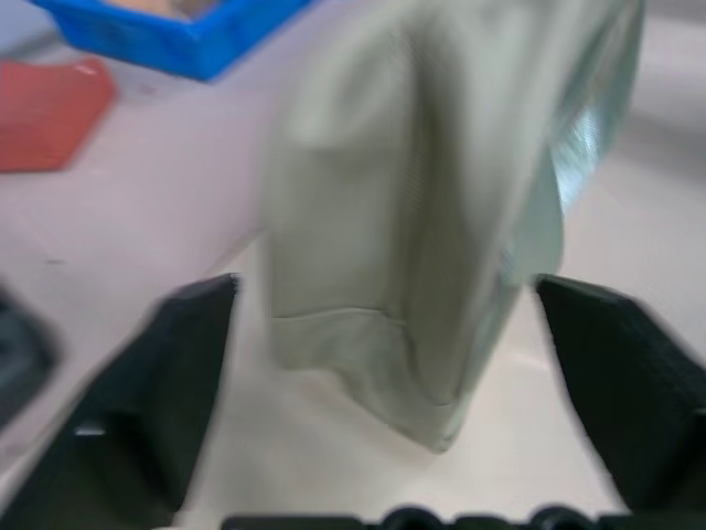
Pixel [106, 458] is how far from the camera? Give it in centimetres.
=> The depth is 6.1 cm.
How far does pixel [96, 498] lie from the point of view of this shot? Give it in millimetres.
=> 60 mm from the camera.
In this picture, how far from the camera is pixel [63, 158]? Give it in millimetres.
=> 350 mm, roughly.
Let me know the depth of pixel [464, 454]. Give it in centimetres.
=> I'd say 19.2 cm.
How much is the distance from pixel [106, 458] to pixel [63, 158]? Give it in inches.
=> That's roughly 14.6 in.
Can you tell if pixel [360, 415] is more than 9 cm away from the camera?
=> Yep
